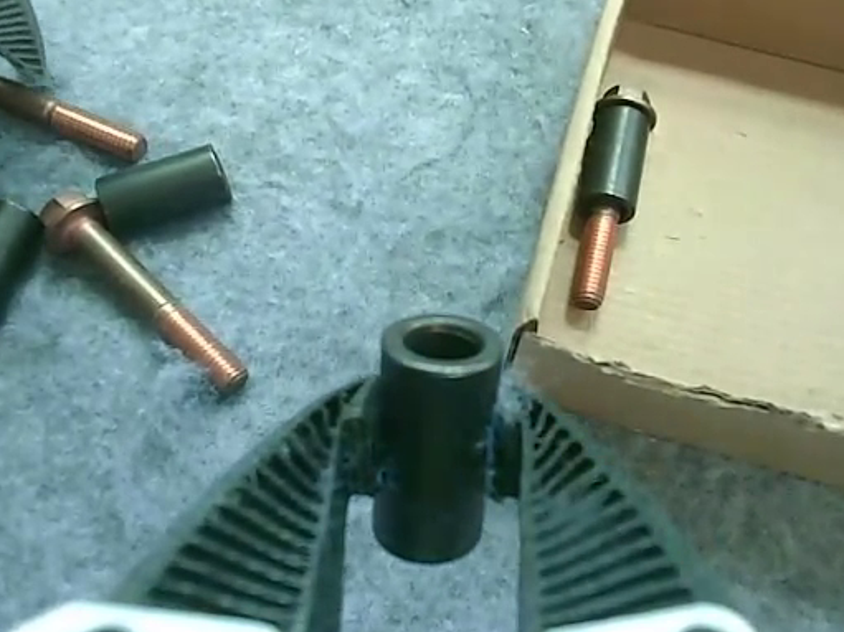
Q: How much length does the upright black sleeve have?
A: 1.6 in.
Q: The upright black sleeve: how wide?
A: 0.7 in.
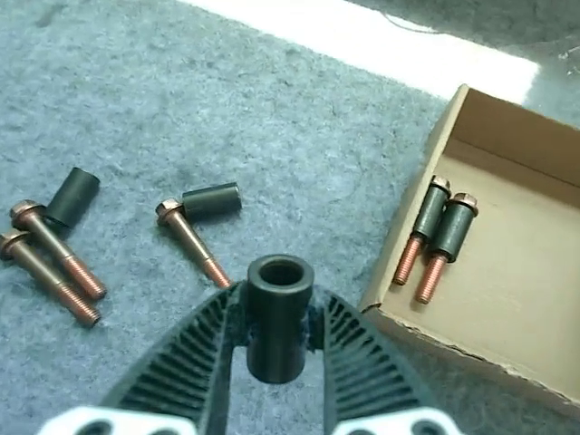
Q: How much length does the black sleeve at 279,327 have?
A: 1.5 in.
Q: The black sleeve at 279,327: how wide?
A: 0.7 in.
